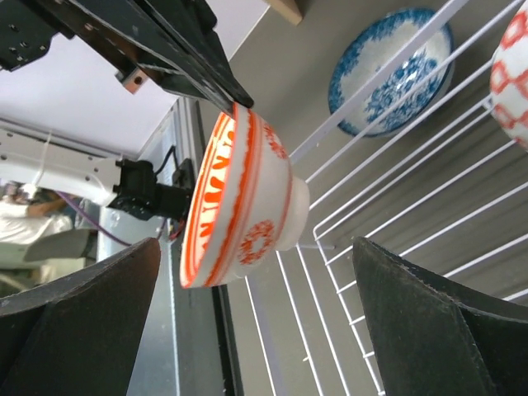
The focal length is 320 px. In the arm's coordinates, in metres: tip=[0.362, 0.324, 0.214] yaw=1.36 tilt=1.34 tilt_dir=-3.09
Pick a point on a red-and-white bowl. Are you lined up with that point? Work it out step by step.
Red-and-white bowl: pixel (250, 204)
Where the gripper would land if lowered straight down: (424, 279)
Offset right in the picture ~ 0.003 m
Offset up in the picture ~ 0.017 m
Picture right, in the arm's axes = (cos(yaw), sin(yaw)) = (cos(1.36), sin(1.36)) = (0.209, 0.978)
Picture up, in the arm's axes = (-sin(yaw), cos(yaw)) = (-0.978, 0.209)
Move = offset right * picture right + offset up * picture up = 0.003 * (0.209, 0.978) + 0.017 * (-0.978, 0.209) = (-0.016, 0.006) m
Goal = tip + move = (0.362, 0.324) + (-0.016, 0.006) = (0.346, 0.330) m
Distance to move = sqrt((-0.016)**2 + 0.006**2) = 0.017 m
Lined up (within 0.02 m)? 0.017 < 0.02, so yes
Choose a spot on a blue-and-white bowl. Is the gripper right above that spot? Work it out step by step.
Blue-and-white bowl: pixel (388, 35)
Where the gripper would land if lowered straight down: (424, 279)
Offset right in the picture ~ 0.020 m, after correcting for the viewing angle (in raw pixels, the point is left of the landing spot)
Offset up in the picture ~ 0.225 m
Picture right, in the arm's axes = (cos(yaw), sin(yaw)) = (cos(1.36), sin(1.36)) = (0.209, 0.978)
Picture up, in the arm's axes = (-sin(yaw), cos(yaw)) = (-0.978, 0.209)
Move = offset right * picture right + offset up * picture up = 0.020 * (0.209, 0.978) + 0.225 * (-0.978, 0.209) = (-0.216, 0.067) m
Goal = tip + move = (0.362, 0.324) + (-0.216, 0.067) = (0.146, 0.391) m
Distance to move = sqrt((-0.216)**2 + 0.067**2) = 0.226 m
Lined up (within 0.02 m)? 0.226 >= 0.02, so no
